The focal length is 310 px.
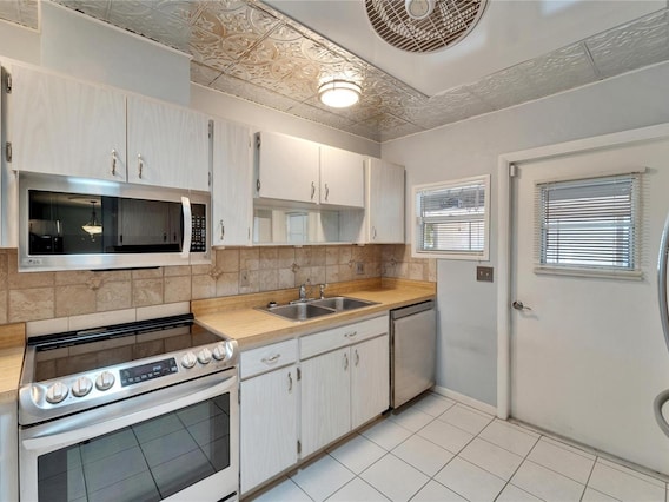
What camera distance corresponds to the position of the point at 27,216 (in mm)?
1291

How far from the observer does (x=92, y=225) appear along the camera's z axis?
4.71ft

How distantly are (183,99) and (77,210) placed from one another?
0.83 m

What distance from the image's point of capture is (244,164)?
197cm

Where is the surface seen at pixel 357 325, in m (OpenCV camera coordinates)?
(0.16, 0.53, 2.24)

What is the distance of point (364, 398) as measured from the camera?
229cm

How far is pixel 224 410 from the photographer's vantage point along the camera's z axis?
1582mm

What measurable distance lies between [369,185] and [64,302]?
7.36 ft

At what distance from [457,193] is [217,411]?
2.49 m

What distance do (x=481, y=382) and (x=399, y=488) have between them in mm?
1233

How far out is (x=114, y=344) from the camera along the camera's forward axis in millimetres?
1577

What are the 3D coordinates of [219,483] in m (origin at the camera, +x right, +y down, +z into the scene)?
(-0.58, 1.17, 1.57)

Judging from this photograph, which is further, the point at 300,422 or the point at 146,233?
the point at 300,422

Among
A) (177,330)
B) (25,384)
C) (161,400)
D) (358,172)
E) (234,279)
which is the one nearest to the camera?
(25,384)

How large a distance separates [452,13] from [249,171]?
1340 mm

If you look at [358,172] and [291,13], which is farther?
[358,172]

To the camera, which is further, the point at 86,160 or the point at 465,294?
the point at 465,294

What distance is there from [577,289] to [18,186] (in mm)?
3213

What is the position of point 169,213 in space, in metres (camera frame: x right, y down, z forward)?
(-0.89, -0.20, 1.67)

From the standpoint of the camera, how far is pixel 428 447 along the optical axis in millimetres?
2204

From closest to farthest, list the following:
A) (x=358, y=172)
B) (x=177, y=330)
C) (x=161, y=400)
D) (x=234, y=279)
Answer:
(x=161, y=400)
(x=177, y=330)
(x=234, y=279)
(x=358, y=172)

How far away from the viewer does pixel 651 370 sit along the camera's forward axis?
6.43 feet

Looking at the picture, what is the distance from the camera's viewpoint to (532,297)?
2.43 m
